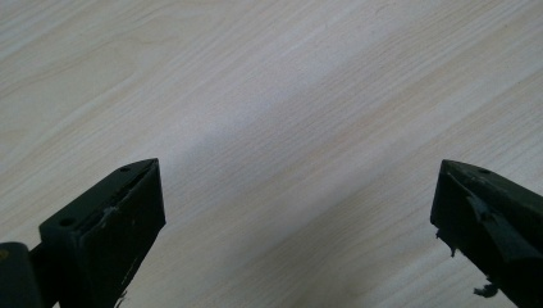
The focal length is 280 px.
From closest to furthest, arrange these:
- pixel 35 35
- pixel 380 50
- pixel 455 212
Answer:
pixel 455 212 < pixel 380 50 < pixel 35 35

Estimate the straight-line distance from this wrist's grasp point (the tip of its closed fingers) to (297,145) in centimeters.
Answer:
3.1

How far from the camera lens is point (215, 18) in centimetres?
16.2

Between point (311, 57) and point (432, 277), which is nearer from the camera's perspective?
point (432, 277)

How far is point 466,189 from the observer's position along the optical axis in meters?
0.08

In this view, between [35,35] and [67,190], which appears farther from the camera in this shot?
[35,35]

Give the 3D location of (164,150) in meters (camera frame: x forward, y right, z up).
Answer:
(0.149, -0.057, 0.002)

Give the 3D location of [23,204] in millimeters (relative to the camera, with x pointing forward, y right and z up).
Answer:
(151, -135, -27)

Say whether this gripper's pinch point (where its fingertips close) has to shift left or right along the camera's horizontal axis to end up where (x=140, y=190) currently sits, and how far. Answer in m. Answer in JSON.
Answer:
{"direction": "left", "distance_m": 0.045}

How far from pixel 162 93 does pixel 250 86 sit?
1.98 inches

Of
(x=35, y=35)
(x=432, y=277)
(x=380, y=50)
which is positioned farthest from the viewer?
(x=35, y=35)

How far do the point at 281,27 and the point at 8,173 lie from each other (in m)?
0.17

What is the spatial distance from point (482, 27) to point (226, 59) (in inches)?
5.40

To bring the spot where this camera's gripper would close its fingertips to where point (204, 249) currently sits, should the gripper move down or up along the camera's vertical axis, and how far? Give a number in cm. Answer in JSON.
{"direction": "down", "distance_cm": 3.9}

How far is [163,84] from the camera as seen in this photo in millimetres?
157

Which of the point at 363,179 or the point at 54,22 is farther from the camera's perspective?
the point at 54,22

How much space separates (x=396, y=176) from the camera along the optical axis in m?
0.13

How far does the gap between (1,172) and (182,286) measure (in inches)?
4.87

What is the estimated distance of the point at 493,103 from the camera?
136mm

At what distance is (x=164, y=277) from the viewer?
0.444 feet

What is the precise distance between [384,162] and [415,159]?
0.01 metres

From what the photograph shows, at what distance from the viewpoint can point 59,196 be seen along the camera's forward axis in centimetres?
14.9

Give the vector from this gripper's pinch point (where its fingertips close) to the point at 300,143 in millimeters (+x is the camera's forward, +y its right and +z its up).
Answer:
(28, 5, 13)

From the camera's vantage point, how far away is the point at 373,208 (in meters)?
0.13

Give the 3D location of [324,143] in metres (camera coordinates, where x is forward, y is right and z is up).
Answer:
(0.141, 0.027, 0.006)

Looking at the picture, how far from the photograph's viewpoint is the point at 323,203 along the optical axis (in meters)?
0.14

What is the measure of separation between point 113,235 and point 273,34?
0.431 feet
